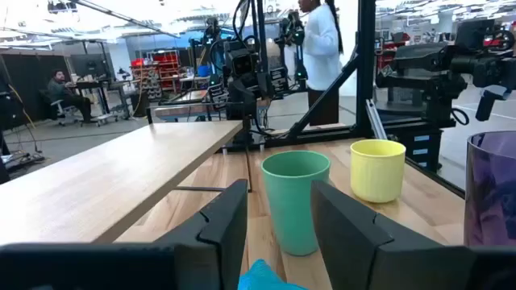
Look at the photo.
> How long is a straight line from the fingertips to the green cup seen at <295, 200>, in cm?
19 cm
